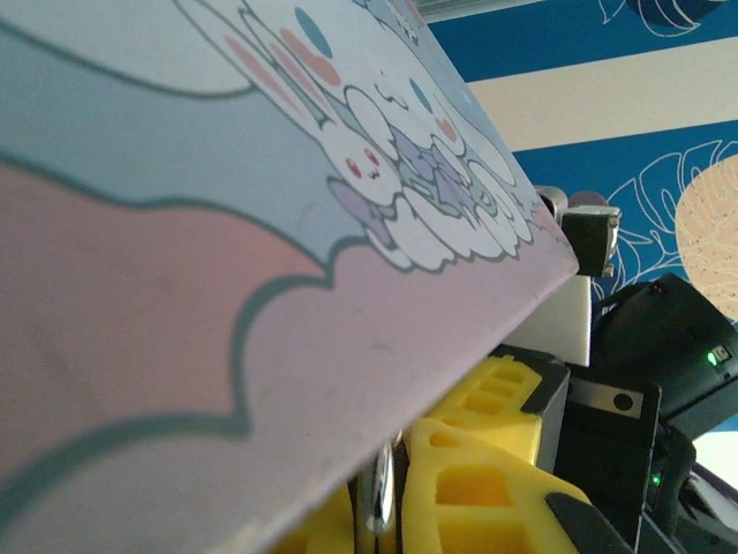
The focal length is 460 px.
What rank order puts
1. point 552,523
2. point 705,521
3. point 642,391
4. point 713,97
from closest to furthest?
point 552,523
point 642,391
point 705,521
point 713,97

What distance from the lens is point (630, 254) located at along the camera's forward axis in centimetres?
63.0

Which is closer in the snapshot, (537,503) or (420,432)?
(537,503)

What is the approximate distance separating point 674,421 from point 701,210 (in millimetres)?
524

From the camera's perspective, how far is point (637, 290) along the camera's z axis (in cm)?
23.5

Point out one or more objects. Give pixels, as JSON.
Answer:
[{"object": "key", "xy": [385, 502]}, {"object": "tin", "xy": [231, 231]}]

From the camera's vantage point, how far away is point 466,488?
0.237 feet

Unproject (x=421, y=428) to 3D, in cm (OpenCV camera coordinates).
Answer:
(1.0, 2.9, 8.5)

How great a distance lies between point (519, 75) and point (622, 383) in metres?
0.605

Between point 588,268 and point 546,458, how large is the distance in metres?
0.075

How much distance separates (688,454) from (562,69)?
1.911 feet

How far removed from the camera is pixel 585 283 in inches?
6.85

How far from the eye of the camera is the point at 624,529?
148 millimetres

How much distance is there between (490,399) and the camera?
0.411 feet

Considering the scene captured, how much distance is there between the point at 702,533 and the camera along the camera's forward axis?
227mm

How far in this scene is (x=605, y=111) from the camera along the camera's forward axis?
0.637 metres

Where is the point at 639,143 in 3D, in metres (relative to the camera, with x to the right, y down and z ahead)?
(0.378, -0.186, 0.629)
